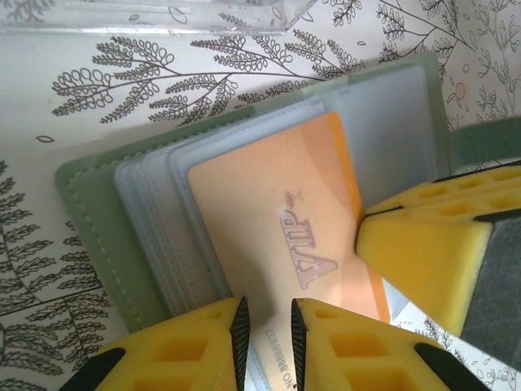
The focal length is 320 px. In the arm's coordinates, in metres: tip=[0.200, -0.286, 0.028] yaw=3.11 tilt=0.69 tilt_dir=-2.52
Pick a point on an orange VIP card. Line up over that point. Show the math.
Orange VIP card: at (285, 220)
Spot straight below the gripper: (261, 307)
Error right in the picture ≈ 0.008 m
Error up in the picture ≈ 0.026 m
Picture right, in the arm's axes = (cos(yaw), sin(yaw)) = (cos(3.11), sin(3.11)) = (-1.000, 0.032)
Picture up, in the arm's axes = (-sin(yaw), cos(yaw)) = (-0.032, -1.000)
Move = error right · picture right + error up · picture up = 0.008 · (-1.000, 0.032) + 0.026 · (-0.032, -1.000) = (-0.009, -0.026) m
Goal = tip + move = (0.200, -0.286) + (-0.009, -0.026) = (0.191, -0.312) m
Length of the move = √((-0.009)² + (-0.026)²) = 0.028 m
Lined up before the move (within 0.02 m)? 0.028 ≥ 0.02, so no
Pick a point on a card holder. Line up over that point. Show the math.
Card holder: at (98, 236)
Spot straight below the gripper: (261, 307)
Error right in the picture ≈ -0.043 m
Error up in the picture ≈ 0.025 m
Picture right, in the arm's axes = (cos(yaw), sin(yaw)) = (cos(3.11), sin(3.11)) = (-1.000, 0.032)
Picture up, in the arm's axes = (-sin(yaw), cos(yaw)) = (-0.032, -1.000)
Move = error right · picture right + error up · picture up = -0.043 · (-1.000, 0.032) + 0.025 · (-0.032, -1.000) = (0.042, -0.026) m
Goal = tip + move = (0.200, -0.286) + (0.042, -0.026) = (0.242, -0.312) m
Length of the move = √(0.042² + (-0.026)²) = 0.049 m
Lined up before the move (within 0.02 m)? 0.049 ≥ 0.02, so no
